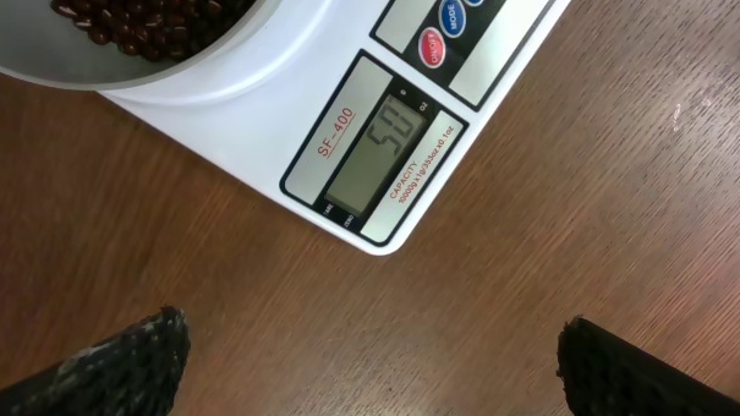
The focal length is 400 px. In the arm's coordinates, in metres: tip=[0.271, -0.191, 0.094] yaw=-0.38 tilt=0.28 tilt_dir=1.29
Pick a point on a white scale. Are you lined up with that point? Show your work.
White scale: pixel (338, 108)
Where the gripper would land: (384, 237)
Offset right in the picture ≈ -0.019 m
Offset up in the picture ≈ 0.057 m
Picture right, in the arm's axes = (cos(yaw), sin(yaw)) = (cos(-0.38), sin(-0.38)) = (0.929, -0.371)
Picture up, in the arm's axes = (-sin(yaw), cos(yaw)) = (0.371, 0.929)
Move = offset right · picture right + offset up · picture up = -0.019 · (0.929, -0.371) + 0.057 · (0.371, 0.929) = (0.003, 0.060) m
Goal = tip + move = (0.271, -0.191) + (0.003, 0.060) = (0.274, -0.131) m
Distance to move = √(0.003² + 0.060²) = 0.060 m
Lined up (within 0.02 m)? 0.060 ≥ 0.02, so no
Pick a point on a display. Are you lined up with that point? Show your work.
Display: pixel (384, 144)
Where the gripper would land: (384, 237)
Offset right in the picture ≈ -0.001 m
Offset up in the picture ≈ 0.042 m
Picture right, in the arm's axes = (cos(yaw), sin(yaw)) = (cos(-0.38), sin(-0.38)) = (0.929, -0.371)
Picture up, in the arm's axes = (-sin(yaw), cos(yaw)) = (0.371, 0.929)
Move = offset right · picture right + offset up · picture up = -0.001 · (0.929, -0.371) + 0.042 · (0.371, 0.929) = (0.015, 0.039) m
Goal = tip + move = (0.271, -0.191) + (0.015, 0.039) = (0.286, -0.152) m
Distance to move = √(0.015² + 0.039²) = 0.042 m
Lined up (within 0.02 m)? 0.042 ≥ 0.02, so no
